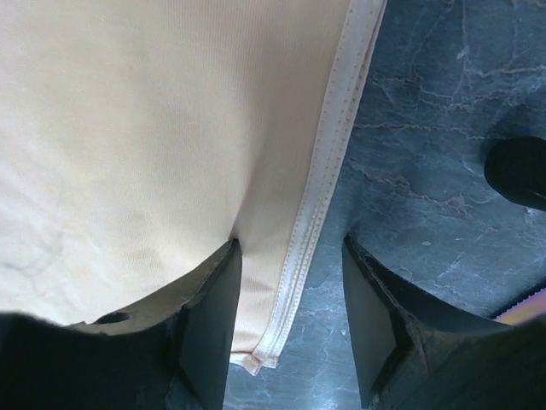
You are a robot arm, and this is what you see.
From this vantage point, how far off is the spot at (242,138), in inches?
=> I'd say 4.7 inches.
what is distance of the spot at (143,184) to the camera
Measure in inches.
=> 5.4 inches.
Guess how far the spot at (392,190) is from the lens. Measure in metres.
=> About 0.129 metres.
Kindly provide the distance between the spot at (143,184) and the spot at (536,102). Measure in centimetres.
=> Somewhere around 13.0 centimetres.
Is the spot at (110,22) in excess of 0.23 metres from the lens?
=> No.
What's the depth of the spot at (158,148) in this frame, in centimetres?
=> Somewhere near 12.6 centimetres.
